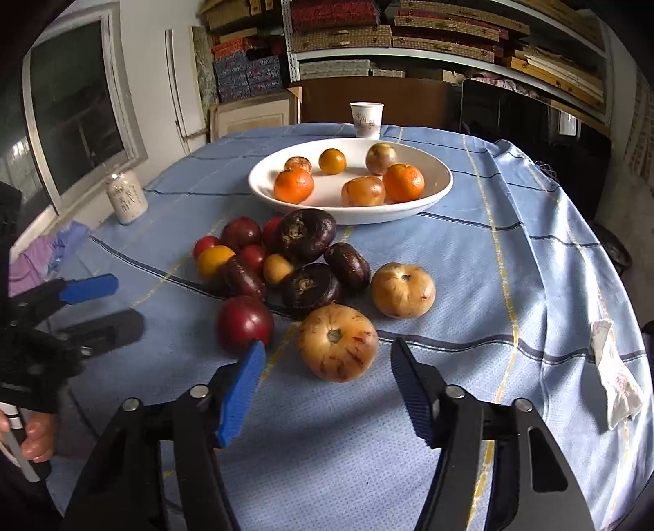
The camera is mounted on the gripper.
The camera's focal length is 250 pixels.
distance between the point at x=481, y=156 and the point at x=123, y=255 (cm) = 67.0
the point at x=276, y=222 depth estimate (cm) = 22.0
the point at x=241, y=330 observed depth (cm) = 13.9
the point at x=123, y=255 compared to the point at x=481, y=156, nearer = point at x=123, y=255
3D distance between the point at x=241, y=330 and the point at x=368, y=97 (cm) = 135.5
